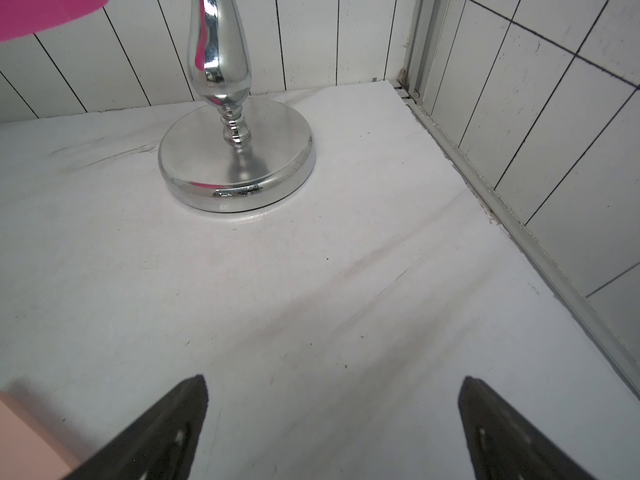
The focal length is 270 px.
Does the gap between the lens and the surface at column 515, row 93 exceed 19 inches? nope
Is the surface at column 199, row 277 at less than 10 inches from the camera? yep
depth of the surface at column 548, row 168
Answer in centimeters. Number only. 25.6
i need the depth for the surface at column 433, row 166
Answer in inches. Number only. 11.1
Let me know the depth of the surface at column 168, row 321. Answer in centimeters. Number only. 18.2
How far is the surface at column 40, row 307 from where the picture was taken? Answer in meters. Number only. 0.191
